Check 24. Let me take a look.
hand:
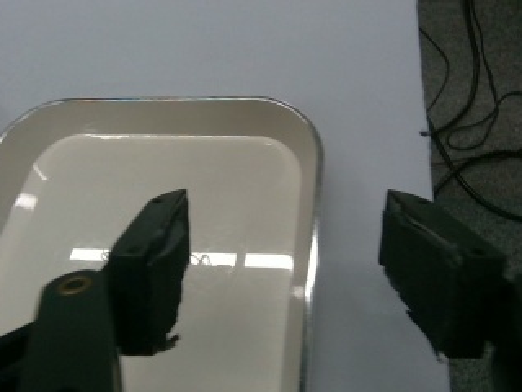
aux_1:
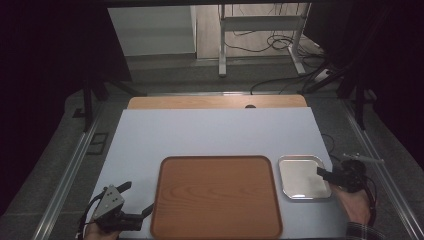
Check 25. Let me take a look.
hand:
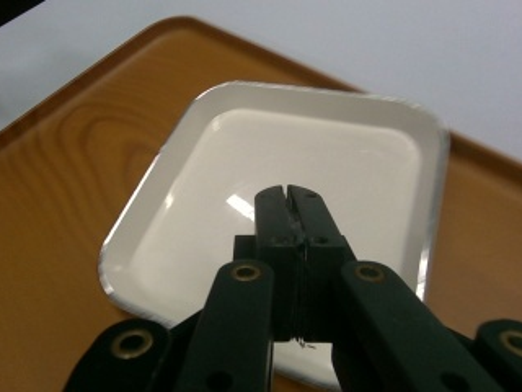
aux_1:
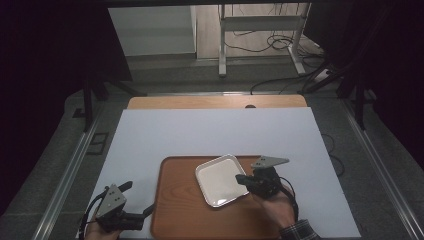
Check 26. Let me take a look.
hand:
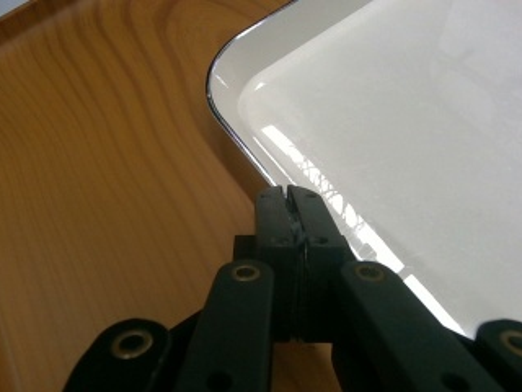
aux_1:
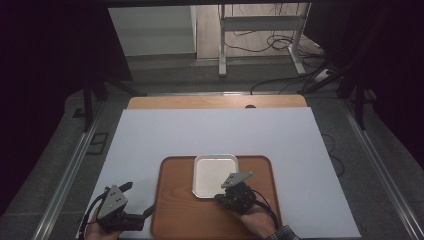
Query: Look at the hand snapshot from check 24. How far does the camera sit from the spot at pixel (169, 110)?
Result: 162 mm.
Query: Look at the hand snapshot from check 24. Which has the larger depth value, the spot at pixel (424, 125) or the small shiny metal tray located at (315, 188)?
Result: The spot at pixel (424, 125).
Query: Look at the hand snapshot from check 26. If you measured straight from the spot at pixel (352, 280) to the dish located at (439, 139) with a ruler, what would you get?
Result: 88 mm.
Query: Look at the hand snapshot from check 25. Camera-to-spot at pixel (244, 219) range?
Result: 197 mm.
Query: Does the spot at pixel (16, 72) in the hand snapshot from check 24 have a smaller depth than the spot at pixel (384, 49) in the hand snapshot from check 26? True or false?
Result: False.
